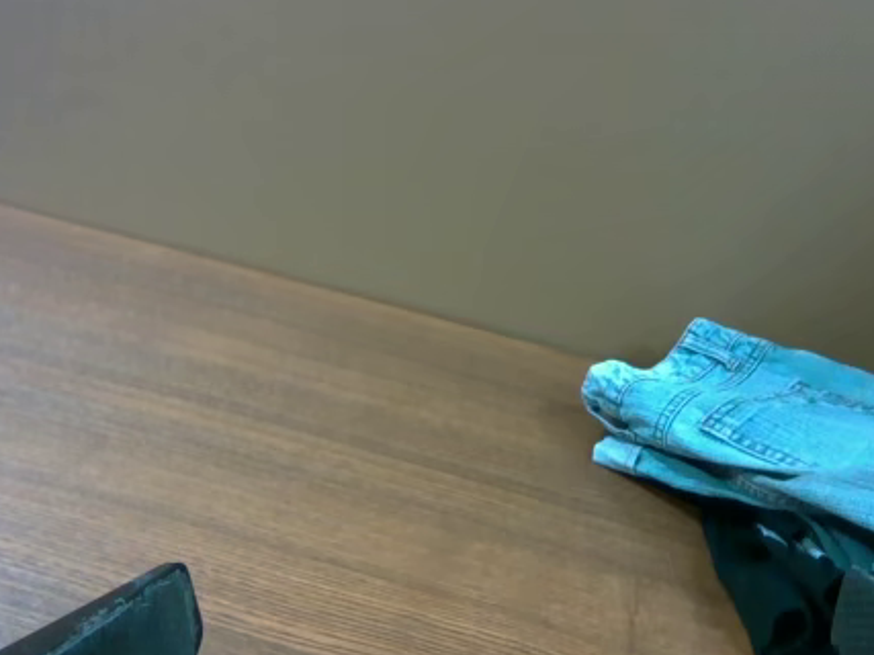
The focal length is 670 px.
1. Question for the scene: gripper goes 50 cm ahead in its facing direction — is the pocket near <805, 428> still beyond it? (Y/N)
N
2. What's the horizontal offset of the pocket near <805, 428> from the tool tip in this view? No need to be exact.
16 cm to the right
3. Would the denim near <750, 422> remain out ahead of the end effector after it moves 20 cm forward? (Y/N)
Y
4. By how much, and which way, is the denim near <750, 422> off to the side of the gripper? No need to be exact.
13 cm to the right
